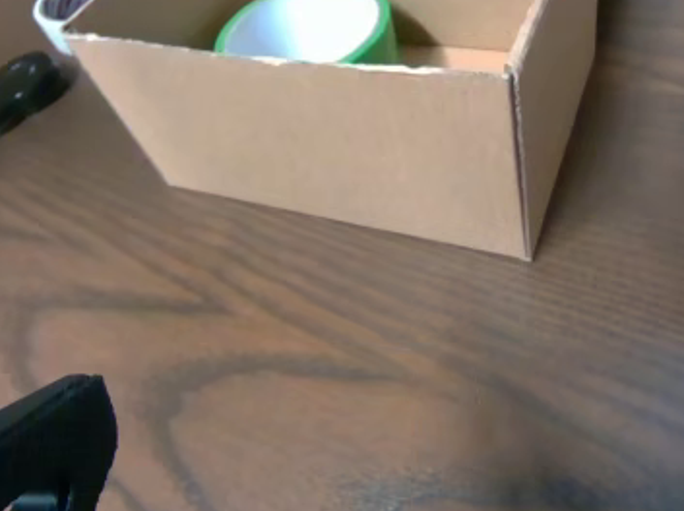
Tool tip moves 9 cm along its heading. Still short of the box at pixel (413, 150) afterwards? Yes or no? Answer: Yes.
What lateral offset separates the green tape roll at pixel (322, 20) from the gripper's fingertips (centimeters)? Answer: Left: 4.5 cm.
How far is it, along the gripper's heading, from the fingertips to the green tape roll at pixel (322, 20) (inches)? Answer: 10.5 in.
